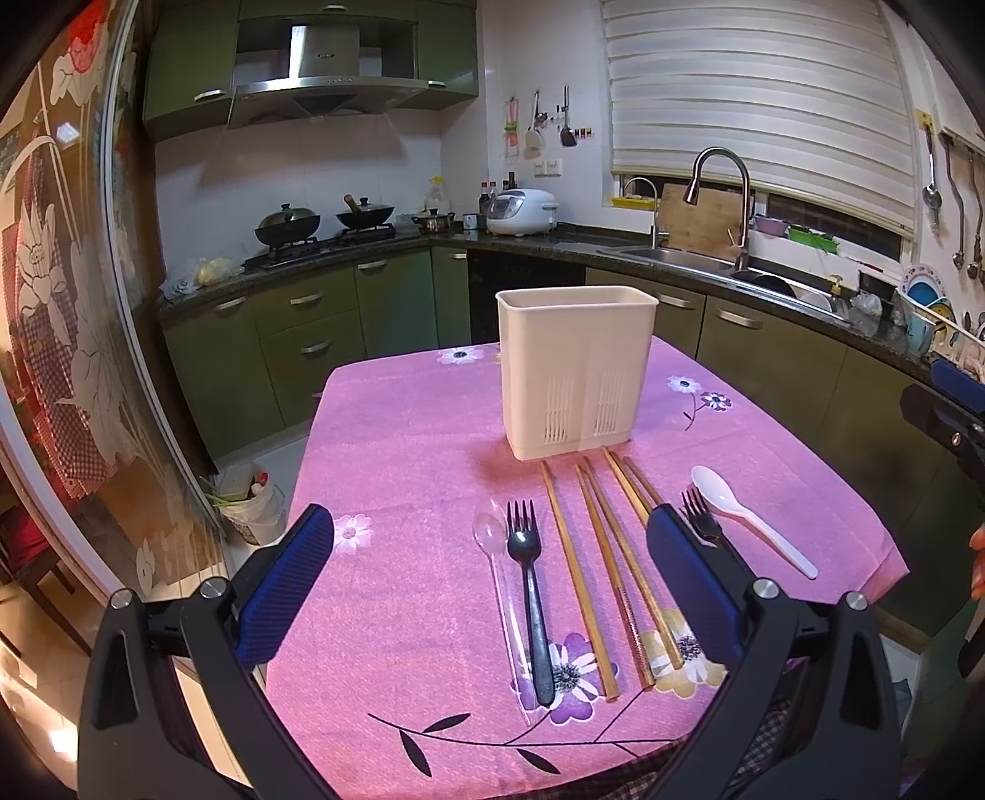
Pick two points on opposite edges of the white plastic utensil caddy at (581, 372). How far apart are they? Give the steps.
Physical span ~ 16.4 cm
Edge pixels: (576, 286), (586, 449)
Span in the image = sqrt((586 - 576)**2 + (449 - 286)**2) = 163 px
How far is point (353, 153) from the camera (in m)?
1.696
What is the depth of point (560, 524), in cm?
29.7
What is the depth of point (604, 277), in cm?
106.5
